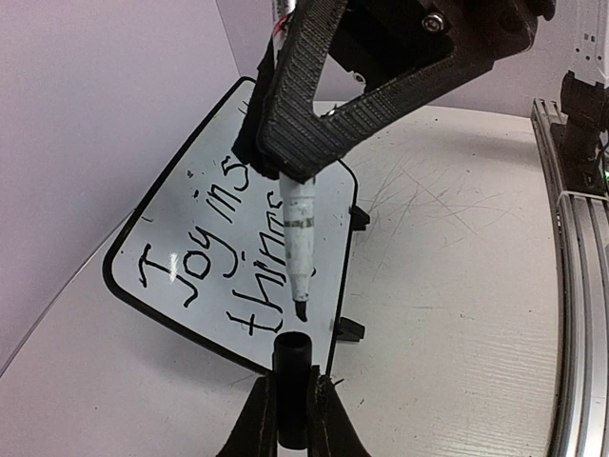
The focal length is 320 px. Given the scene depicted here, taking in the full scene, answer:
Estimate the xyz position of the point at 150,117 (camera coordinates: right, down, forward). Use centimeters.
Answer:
(-31.3, -22.6, 62.5)

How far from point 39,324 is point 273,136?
595 mm

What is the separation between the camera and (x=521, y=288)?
0.975 ft

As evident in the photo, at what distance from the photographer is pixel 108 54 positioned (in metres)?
0.50

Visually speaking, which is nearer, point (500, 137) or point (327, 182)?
point (327, 182)

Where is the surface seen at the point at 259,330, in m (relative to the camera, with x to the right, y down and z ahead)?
(-0.029, 0.085, 0.244)

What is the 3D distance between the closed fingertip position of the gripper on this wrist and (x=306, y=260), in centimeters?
4.2

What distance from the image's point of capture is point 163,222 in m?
0.22

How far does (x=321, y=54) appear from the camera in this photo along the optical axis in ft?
0.25

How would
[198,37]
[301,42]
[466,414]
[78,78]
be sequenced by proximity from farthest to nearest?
[198,37] > [78,78] > [466,414] > [301,42]

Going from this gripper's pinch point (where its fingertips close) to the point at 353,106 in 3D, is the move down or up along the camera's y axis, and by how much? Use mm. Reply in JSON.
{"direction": "up", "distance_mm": 83}

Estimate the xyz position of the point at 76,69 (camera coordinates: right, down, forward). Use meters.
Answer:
(-0.400, -0.279, 0.451)

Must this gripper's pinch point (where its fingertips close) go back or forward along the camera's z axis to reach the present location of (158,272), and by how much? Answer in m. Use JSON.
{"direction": "forward", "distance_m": 0.111}

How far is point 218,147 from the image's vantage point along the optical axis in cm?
29.1

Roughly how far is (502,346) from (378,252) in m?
0.18

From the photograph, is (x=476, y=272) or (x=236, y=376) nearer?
(x=236, y=376)

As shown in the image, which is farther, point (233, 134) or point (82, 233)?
point (82, 233)

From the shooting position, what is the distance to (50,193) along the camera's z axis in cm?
46.3

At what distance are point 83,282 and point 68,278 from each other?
0.264ft

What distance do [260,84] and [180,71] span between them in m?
0.70

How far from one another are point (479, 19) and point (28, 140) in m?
0.61

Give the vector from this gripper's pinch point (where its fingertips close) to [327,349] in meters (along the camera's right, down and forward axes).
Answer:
(0.029, 0.067, 0.192)

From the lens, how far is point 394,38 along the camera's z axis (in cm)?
9.3

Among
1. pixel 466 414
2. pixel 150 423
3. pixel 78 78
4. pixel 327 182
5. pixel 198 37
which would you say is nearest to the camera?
pixel 466 414

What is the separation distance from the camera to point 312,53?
7.5 centimetres

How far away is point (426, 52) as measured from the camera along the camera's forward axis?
0.09 m

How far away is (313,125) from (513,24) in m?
0.07
